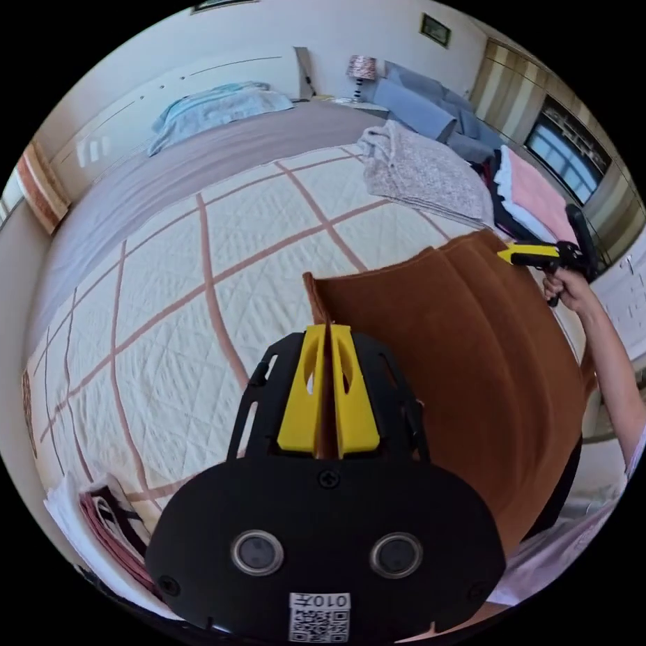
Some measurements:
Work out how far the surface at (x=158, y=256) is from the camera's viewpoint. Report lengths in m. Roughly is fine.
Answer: Looks like 0.26 metres.
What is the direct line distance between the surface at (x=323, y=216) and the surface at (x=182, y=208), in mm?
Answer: The distance is about 305 millimetres.
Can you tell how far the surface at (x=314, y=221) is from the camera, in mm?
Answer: The surface at (x=314, y=221) sits about 290 millimetres away.
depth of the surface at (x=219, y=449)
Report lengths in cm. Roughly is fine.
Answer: About 16 centimetres from the camera.
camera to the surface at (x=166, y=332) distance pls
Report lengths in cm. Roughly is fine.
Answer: Looks like 21 centimetres.
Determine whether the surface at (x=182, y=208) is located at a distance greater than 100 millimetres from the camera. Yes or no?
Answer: Yes.
